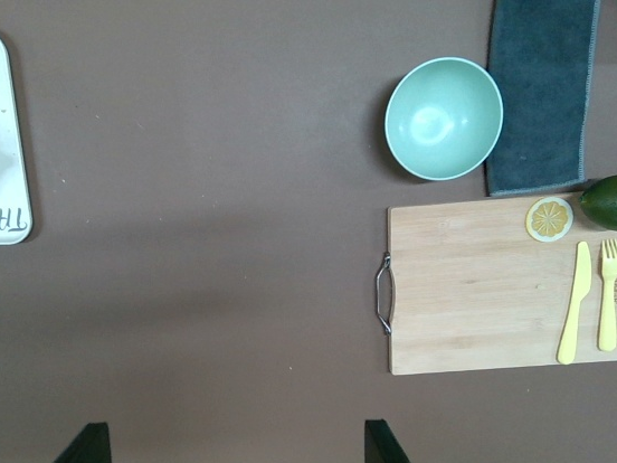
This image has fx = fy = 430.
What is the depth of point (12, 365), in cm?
62.6
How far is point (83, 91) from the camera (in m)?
0.535
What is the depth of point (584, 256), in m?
0.559
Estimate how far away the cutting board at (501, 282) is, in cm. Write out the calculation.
Actual span ≈ 27.2 cm
Opposite edges: (393, 288), (600, 278)
Apparent span = √((600 - 393)² + (288 - 278)²) = 207 px
Distance from the camera = focal length × actual span / apparent span = 430 × 27.2 / 207 = 56.5 cm
